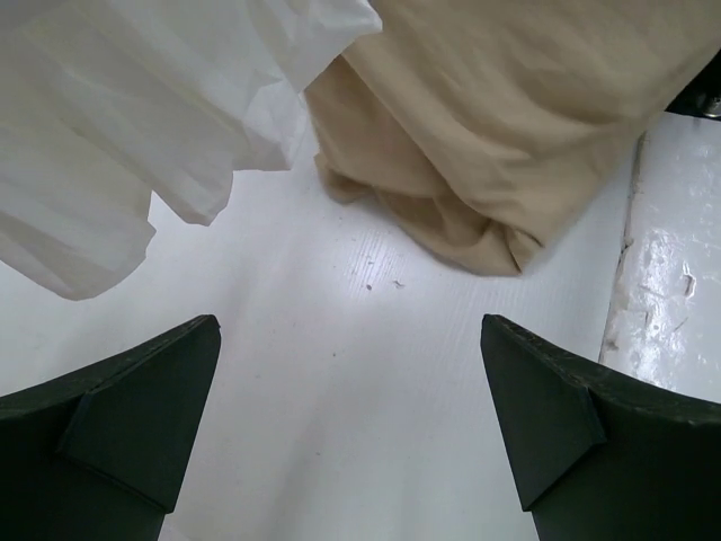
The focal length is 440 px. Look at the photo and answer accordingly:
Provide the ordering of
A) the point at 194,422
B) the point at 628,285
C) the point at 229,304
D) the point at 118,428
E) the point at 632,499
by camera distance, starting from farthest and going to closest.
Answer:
the point at 229,304, the point at 628,285, the point at 194,422, the point at 118,428, the point at 632,499

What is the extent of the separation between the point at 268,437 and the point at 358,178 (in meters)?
0.253

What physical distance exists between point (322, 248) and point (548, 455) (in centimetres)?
35.6

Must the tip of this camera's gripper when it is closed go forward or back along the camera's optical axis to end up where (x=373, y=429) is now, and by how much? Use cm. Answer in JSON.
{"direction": "forward", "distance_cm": 22.2}

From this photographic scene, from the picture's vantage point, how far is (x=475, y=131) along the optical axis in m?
0.338

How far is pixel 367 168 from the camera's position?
0.423 meters

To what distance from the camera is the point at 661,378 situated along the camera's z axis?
1.147 ft

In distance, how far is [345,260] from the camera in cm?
42.9

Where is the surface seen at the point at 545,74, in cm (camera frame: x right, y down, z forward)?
(13.5, -14.9, 32.4)

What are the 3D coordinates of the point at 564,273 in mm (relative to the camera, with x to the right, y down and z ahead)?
(179, -3, 391)

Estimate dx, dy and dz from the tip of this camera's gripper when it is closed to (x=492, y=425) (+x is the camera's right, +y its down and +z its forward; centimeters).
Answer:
(11.1, 10.5, 20.9)

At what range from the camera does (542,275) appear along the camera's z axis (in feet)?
1.292

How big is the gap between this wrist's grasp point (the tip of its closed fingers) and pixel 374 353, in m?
0.250

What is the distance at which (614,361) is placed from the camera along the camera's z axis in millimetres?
360

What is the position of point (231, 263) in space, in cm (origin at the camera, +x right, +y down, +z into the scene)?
(-13.4, -1.4, 44.6)

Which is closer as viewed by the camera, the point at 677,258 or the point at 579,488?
the point at 579,488

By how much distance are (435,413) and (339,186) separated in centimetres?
23.6

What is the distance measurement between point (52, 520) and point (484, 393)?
336mm

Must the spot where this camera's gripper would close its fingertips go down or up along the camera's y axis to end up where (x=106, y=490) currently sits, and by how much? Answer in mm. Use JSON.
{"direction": "down", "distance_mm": 27}

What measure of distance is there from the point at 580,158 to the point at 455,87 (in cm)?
13.5

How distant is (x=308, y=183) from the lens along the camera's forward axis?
0.465 m

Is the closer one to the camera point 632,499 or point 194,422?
point 632,499

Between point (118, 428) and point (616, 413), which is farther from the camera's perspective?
point (118, 428)

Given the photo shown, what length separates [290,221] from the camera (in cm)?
45.2

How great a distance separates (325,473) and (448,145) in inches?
11.12

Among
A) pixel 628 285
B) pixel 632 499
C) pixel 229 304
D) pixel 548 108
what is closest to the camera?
pixel 632 499

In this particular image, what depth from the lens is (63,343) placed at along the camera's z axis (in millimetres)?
442
